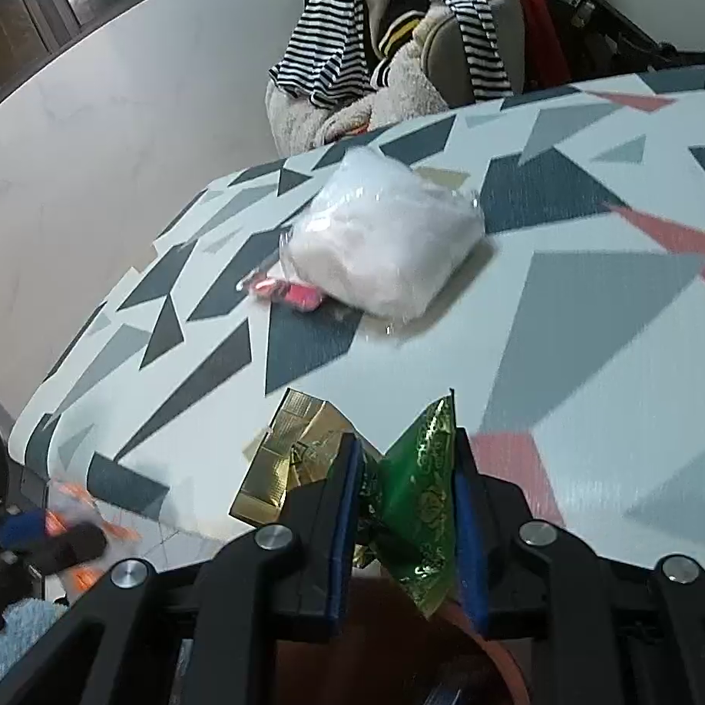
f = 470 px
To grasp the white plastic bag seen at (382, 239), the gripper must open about 9.5 cm.
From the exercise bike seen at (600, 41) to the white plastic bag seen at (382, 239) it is 108.2 cm.
